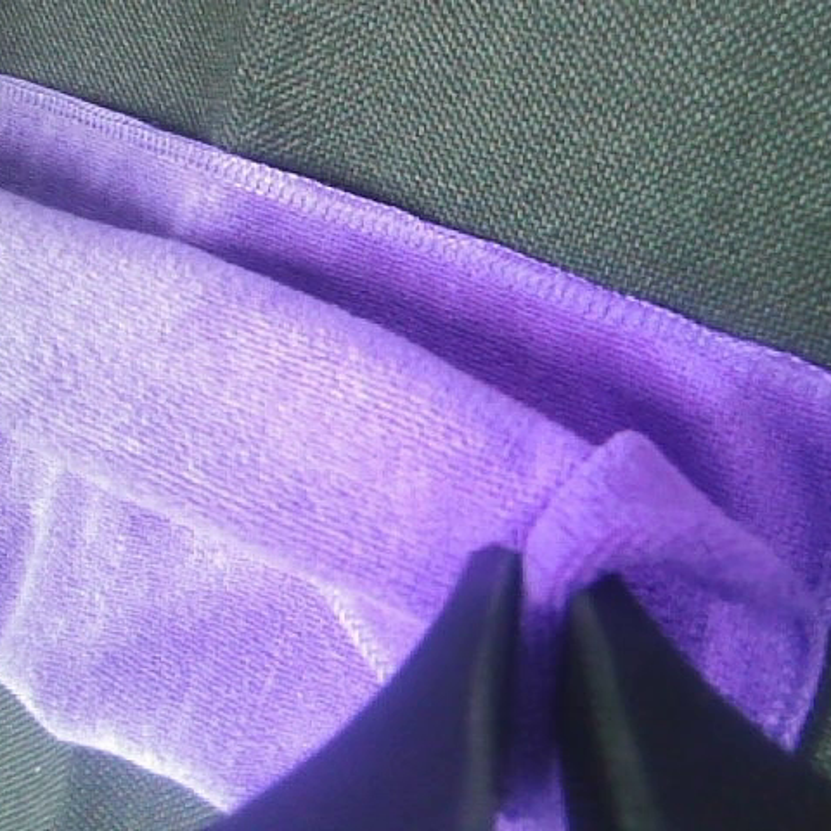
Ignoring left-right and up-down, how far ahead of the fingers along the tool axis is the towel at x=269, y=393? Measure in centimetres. 3.8
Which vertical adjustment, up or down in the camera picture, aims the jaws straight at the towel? up
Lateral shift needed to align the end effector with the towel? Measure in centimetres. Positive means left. +4.4
